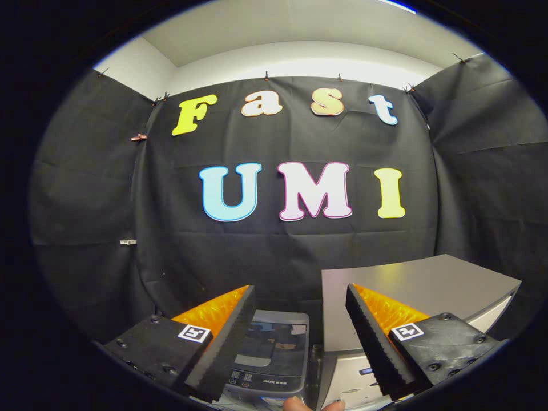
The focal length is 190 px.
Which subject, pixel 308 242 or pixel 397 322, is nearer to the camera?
pixel 397 322

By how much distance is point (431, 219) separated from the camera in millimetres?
725

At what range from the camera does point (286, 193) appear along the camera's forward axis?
0.884 meters

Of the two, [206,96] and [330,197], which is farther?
[206,96]

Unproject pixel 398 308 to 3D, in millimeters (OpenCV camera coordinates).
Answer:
(75, 74, 79)

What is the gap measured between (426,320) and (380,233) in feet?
2.922

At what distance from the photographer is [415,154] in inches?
30.96

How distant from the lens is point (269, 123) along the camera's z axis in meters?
0.940

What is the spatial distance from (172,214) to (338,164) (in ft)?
3.027

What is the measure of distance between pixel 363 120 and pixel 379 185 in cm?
45.7

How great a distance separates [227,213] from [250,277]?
14.53 inches

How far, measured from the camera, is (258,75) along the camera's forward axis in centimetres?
100.8

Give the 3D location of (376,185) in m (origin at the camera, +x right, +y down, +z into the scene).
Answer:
(0.515, -0.125, 0.845)

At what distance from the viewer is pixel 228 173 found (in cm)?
91.9

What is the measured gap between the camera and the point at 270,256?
0.853m

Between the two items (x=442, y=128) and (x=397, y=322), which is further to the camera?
(x=442, y=128)

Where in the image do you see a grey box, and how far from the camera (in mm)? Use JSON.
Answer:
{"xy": [416, 291], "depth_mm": 220}

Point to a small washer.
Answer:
(272, 357)

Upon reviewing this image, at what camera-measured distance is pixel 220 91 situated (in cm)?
100.5
